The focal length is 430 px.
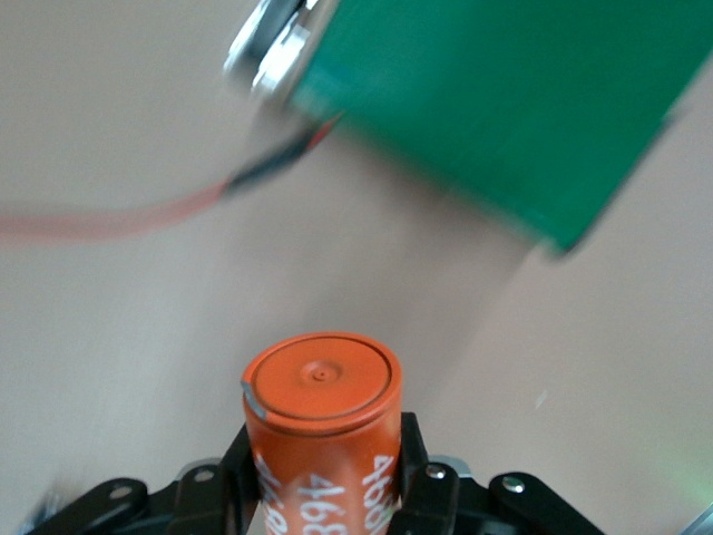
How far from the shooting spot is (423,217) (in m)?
0.272

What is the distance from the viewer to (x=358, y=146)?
25.4cm

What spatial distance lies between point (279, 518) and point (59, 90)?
245 mm

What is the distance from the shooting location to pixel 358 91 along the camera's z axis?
18.2 cm

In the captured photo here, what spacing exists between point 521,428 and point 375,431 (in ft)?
0.886

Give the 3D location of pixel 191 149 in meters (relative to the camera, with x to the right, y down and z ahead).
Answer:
(-0.097, -0.070, 0.247)

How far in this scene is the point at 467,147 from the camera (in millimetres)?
192

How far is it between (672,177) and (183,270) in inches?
12.53

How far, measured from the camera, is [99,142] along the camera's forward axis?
0.794ft

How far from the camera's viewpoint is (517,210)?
20.3 centimetres

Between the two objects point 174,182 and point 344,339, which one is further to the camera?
point 174,182

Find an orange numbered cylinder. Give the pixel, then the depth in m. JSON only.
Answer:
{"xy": [324, 383], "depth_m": 0.115}

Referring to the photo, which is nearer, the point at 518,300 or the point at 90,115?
the point at 90,115

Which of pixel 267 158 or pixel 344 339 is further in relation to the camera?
pixel 267 158

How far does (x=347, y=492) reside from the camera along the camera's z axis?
109mm

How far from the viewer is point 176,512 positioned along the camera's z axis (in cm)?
9.6

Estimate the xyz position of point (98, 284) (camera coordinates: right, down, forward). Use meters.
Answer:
(-0.165, 0.008, 0.270)

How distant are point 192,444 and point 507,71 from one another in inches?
12.24
